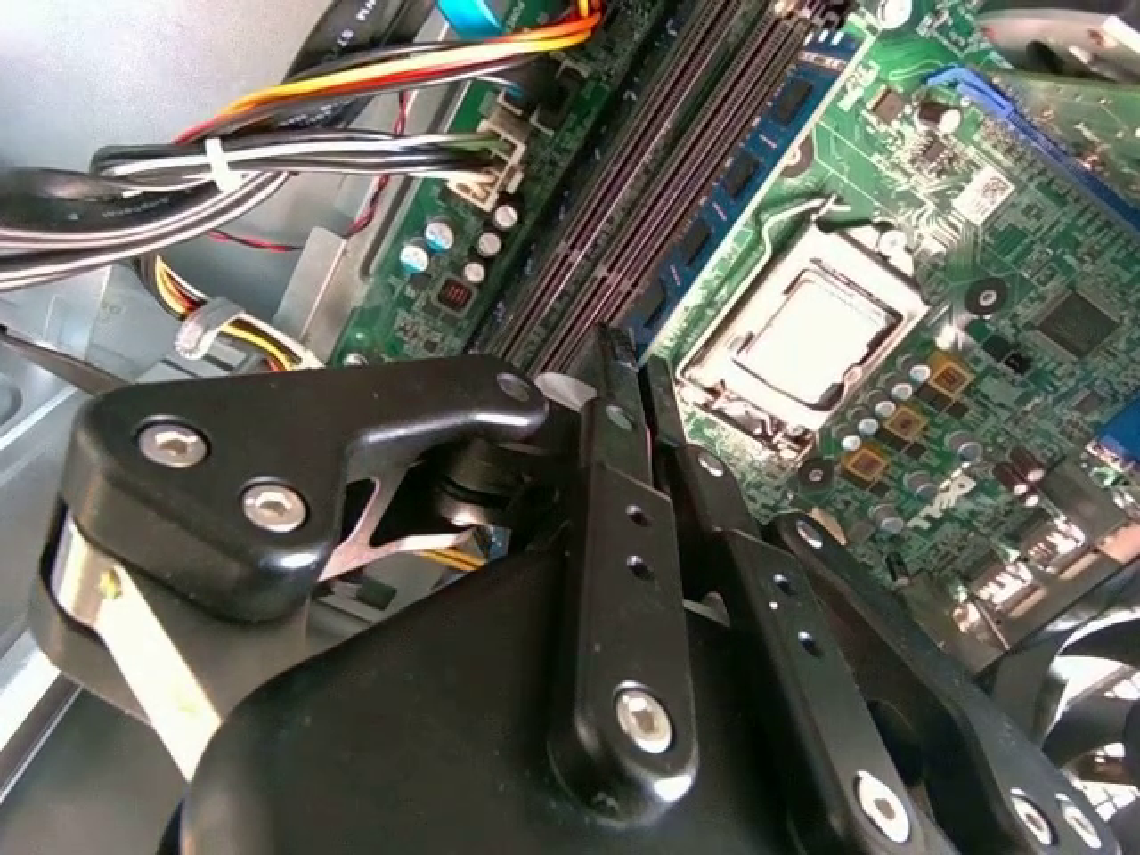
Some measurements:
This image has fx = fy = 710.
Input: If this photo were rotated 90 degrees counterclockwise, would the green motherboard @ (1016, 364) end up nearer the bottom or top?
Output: top
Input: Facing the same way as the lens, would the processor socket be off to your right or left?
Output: right
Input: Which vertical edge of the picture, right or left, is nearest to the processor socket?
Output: right
